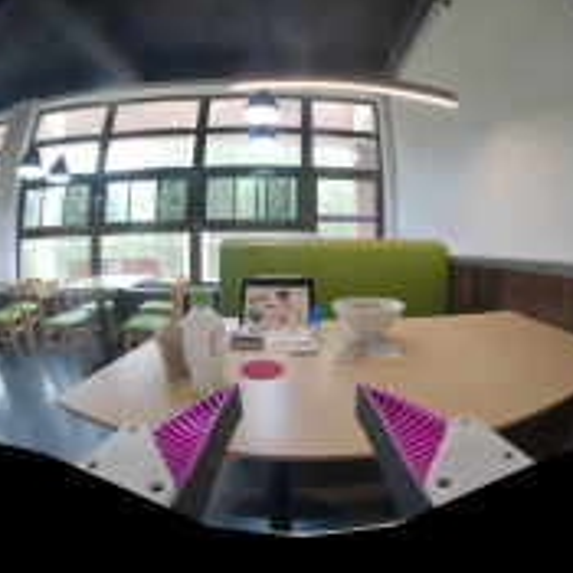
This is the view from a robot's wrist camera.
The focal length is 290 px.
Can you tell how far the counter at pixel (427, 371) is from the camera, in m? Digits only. 0.509
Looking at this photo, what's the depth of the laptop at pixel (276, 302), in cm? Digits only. 95.1
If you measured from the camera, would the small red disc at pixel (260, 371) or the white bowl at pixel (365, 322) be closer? small red disc
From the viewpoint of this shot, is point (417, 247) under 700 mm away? No
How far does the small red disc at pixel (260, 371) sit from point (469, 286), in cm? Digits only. 122.9
